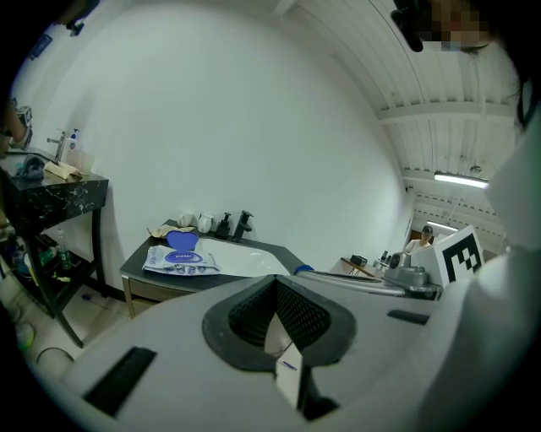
Input: Compute the depth of the spot at (353, 271) in camera coordinates.
Output: approx. 57.0 in
Input: Is the spot at (206, 251) nearer the camera than the spot at (311, 252) is? (Y/N)
Output: Y
Input: What distance is the spot at (377, 261) from the camera at?
Output: approx. 85.5 in
